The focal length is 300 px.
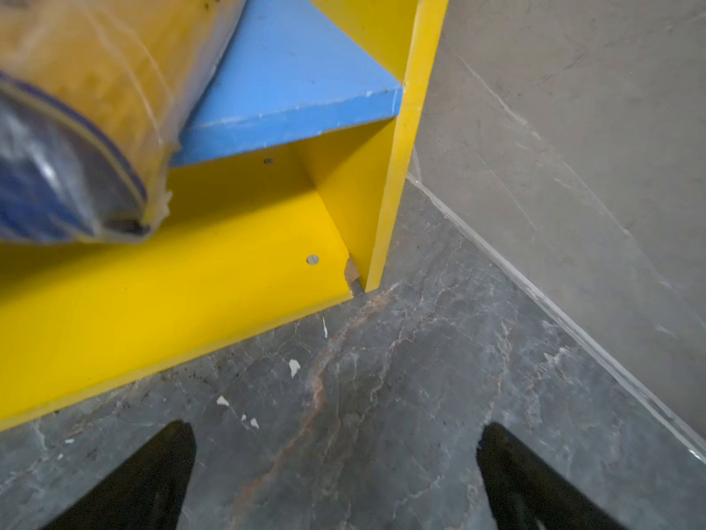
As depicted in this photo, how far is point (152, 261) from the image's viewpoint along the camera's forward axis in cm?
22.4

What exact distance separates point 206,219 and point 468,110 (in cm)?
26.6

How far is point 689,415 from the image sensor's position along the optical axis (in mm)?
236

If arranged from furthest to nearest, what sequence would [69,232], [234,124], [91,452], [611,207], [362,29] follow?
[611,207] > [91,452] > [362,29] > [234,124] > [69,232]

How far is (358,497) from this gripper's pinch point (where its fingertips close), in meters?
0.10

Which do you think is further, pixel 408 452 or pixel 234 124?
pixel 408 452

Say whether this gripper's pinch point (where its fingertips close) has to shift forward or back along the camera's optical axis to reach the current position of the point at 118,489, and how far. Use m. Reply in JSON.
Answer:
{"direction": "back", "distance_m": 0.034}

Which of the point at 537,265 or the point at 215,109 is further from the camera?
the point at 537,265

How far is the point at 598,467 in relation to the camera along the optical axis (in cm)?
17.9

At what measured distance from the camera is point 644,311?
0.24 meters

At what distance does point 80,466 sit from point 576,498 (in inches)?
8.94

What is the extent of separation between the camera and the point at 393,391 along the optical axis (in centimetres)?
19.3

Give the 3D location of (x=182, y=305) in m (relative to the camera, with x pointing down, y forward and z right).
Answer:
(0.027, 0.206, -0.123)

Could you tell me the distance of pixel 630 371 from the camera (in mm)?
260

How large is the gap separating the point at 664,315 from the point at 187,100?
1.050 ft

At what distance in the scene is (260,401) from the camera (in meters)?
0.18

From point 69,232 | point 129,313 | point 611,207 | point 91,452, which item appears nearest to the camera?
point 69,232

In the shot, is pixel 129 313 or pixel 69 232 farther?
pixel 129 313

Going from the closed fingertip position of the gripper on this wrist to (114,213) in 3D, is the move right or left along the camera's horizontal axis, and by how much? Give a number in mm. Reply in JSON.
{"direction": "left", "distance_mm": 40}

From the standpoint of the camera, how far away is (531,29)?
0.755 ft

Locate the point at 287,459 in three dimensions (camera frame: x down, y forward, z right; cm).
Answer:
(10.4, 16.7, -3.8)

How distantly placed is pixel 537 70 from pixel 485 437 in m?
0.26

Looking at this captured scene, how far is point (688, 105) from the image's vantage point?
18.2 centimetres

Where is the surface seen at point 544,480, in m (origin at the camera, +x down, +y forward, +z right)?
(0.048, 0.073, 0.045)

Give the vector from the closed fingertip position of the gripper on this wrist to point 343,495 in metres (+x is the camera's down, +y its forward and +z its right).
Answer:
(0.067, 0.067, 0.001)

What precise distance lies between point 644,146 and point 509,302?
0.410 ft

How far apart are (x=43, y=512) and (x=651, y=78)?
1.347ft
